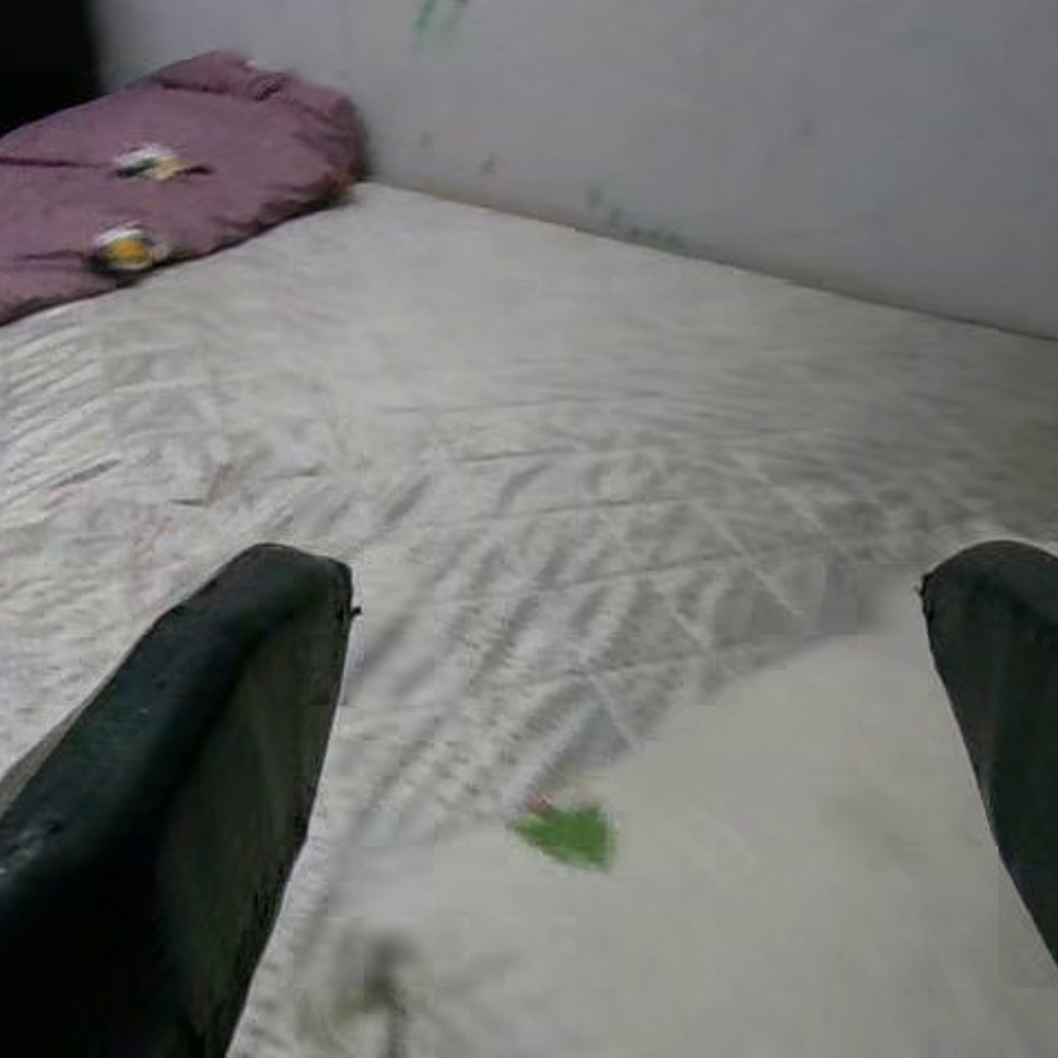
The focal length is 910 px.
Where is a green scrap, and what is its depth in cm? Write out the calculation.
Location: (569, 832)
Endpoints: (521, 836), (613, 836)
Apparent span = 613 - 521 = 92 px
True span ≈ 3.8 cm
Depth = focal length * true span / apparent span = 910 * 3.8 / 92 = 37.6 cm
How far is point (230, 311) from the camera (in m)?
1.03
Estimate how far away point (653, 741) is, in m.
0.43
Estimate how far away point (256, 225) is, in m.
1.24
